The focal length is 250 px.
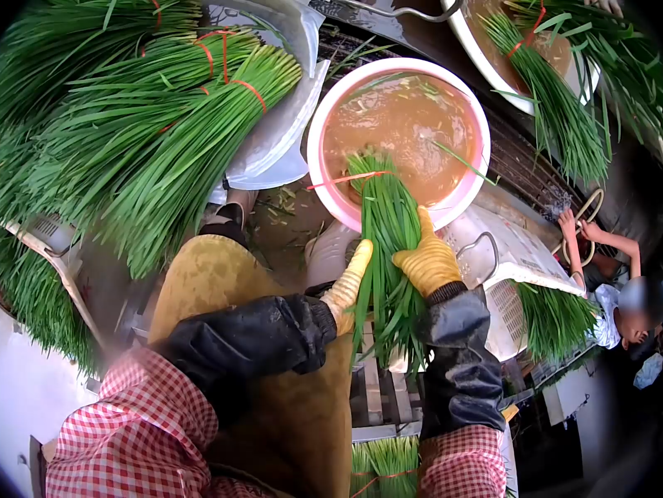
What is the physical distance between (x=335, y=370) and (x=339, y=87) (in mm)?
499

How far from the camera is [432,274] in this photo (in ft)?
1.000

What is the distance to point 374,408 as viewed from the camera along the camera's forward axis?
67.0 cm

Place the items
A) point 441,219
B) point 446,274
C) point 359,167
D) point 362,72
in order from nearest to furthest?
point 446,274, point 362,72, point 359,167, point 441,219

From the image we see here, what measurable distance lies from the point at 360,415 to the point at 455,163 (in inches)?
30.06

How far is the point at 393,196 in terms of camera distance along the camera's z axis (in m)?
0.405

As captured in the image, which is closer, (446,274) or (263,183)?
(446,274)

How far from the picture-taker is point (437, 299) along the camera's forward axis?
289 mm

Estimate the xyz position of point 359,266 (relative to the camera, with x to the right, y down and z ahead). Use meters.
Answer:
(0.037, 0.023, 0.337)

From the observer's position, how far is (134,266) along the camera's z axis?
0.357m

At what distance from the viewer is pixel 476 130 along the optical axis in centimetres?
43.5

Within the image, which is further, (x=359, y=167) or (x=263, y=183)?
(x=359, y=167)

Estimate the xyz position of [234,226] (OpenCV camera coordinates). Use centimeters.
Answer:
(-19.4, -4.5, 48.3)

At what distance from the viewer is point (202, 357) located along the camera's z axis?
0.211 meters

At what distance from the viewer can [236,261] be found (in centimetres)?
38.5

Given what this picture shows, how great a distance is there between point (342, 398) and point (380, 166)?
1.439 feet

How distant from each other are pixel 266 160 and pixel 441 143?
0.368 metres

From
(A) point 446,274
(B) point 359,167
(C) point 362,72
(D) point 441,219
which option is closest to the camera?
(A) point 446,274

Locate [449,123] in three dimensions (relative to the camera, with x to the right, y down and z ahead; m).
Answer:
(0.253, -0.269, 0.455)

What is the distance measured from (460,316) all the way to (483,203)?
648 mm

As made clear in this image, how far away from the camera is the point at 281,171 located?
41.7 cm

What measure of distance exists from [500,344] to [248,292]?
108.8 cm
